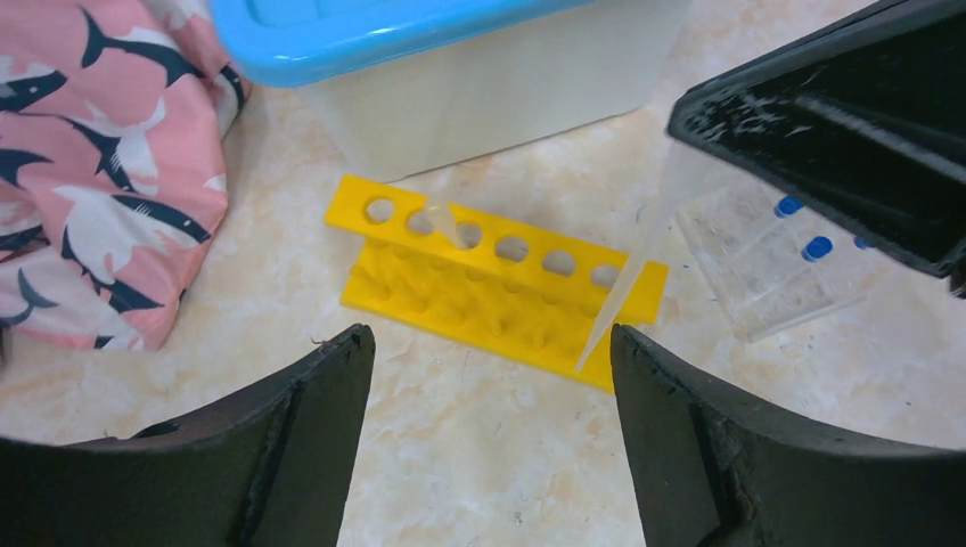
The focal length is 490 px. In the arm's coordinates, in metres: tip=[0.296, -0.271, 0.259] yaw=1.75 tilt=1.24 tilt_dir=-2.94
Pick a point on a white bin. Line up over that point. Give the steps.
White bin: at (438, 80)
Spot straight below the gripper: (512, 412)
Error right in the image ≈ -0.043 m
Error up in the image ≈ 0.199 m
Image right, in the arm's axes = (cos(yaw), sin(yaw)) = (cos(1.75), sin(1.75)) = (-0.178, 0.984)
Image up, in the arm's axes = (-sin(yaw), cos(yaw)) = (-0.984, -0.178)
Move = error right * image right + error up * image up = -0.043 * (-0.178, 0.984) + 0.199 * (-0.984, -0.178) = (-0.188, -0.078) m
New position = tip + move = (0.296, -0.271) + (-0.188, -0.078) = (0.108, -0.349) m
Distance to move = sqrt((-0.188)^2 + (-0.078)^2) = 0.204 m
Lined up already (within 0.02 m)? 0.204 >= 0.02, so no
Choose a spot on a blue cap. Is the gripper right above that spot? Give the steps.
Blue cap: at (296, 42)
Spot straight below the gripper: (512, 412)
Error right in the image ≈ -0.109 m
Error up in the image ≈ 0.173 m
Image right, in the arm's axes = (cos(yaw), sin(yaw)) = (cos(1.75), sin(1.75)) = (-0.178, 0.984)
Image up, in the arm's axes = (-sin(yaw), cos(yaw)) = (-0.984, -0.178)
Move = error right * image right + error up * image up = -0.109 * (-0.178, 0.984) + 0.173 * (-0.984, -0.178) = (-0.151, -0.138) m
New position = tip + move = (0.296, -0.271) + (-0.151, -0.138) = (0.145, -0.409) m
Distance to move = sqrt((-0.151)^2 + (-0.138)^2) = 0.205 m
Lined up (within 0.02 m)? 0.205 >= 0.02, so no
